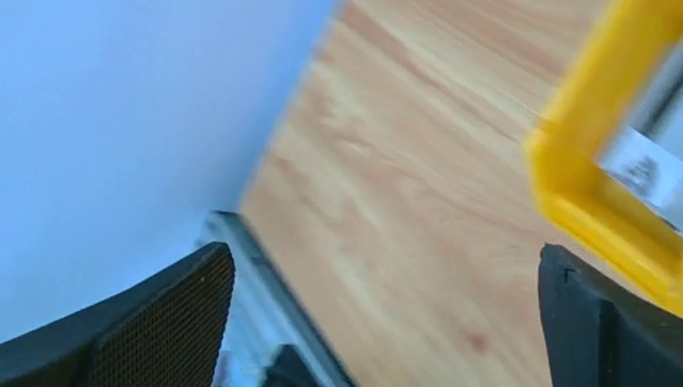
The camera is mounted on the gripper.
The front-to-back separation from the spot at (625, 377) back to the spot at (76, 218) is 23 inches.
The front-to-back separation from the spot at (72, 64) back to the spot at (229, 378) is 4 inches.
The front-to-back separation from the spot at (581, 37) back to the spot at (116, 186) is 10 inches.
The distance separating the spot at (76, 218) and the spot at (625, 377) is roughly 27 inches.
From the lens, the spot at (613, 194) is about 15 inches away.
The real-world distance between the spot at (229, 378) and the spot at (613, 194) is approximately 18 inches.
